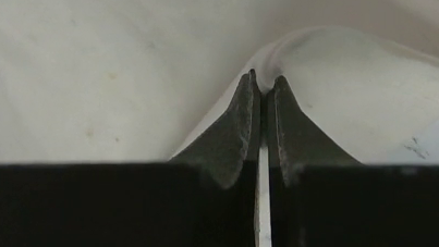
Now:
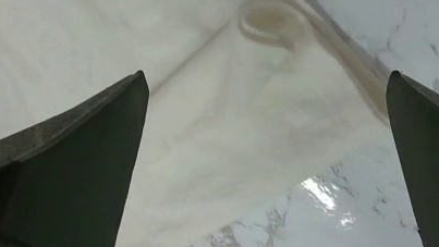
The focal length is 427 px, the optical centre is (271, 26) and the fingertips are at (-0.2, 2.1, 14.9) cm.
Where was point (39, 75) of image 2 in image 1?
[27, 54]
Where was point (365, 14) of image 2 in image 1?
out of view
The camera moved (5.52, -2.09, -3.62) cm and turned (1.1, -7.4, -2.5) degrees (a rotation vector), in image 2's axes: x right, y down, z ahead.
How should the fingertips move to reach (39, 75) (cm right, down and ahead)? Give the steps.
Match in image 1: (27, 54)
Lens distortion: small
With the camera's turn undone = (27, 54) rotated by (-1.1, 7.4, 2.5) degrees = (94, 51)
Parallax in x = 94 - 39 = 55 px
Pixels from centre = 94 - 271 = -177 px
Depth = (focal length × move right - pixels from centre × move ahead) / parallax = (427 × 5.52 - (-177) × (-3.62)) / 55 = (2357.04 - 640.74) / 55 = 1716.3 / 55 = 31.2 cm
Right of the camera ≈ -17.1 cm
Down from the camera ≈ 3.7 cm
Offset = (right, down, depth) - fingertips = (-17.1, 3.7, 31.2) - (-0.2, 2.1, 14.9) = (-16.9, 1.6, 16.3) cm
Between the fingers? no
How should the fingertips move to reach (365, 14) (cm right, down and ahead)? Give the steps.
Match in image 1: out of view, so can't triangulate
Depth ≈ 20.1 cm
Right of the camera = (x - centre x) × depth / focal length = (365 - 271) × 20.1 / 427 = 4.4 cm
Down from the camera = (y - centre y) × depth / focal length = (14 - 26) × 20.1 / 427 = -0.6 cm
Offset = (right, down, depth) - fingertips = (4.4, -0.6, 20.1) - (-0.2, 2.1, 14.9) = (4.6, -2.7, 5.2) cm
Between the fingers? no
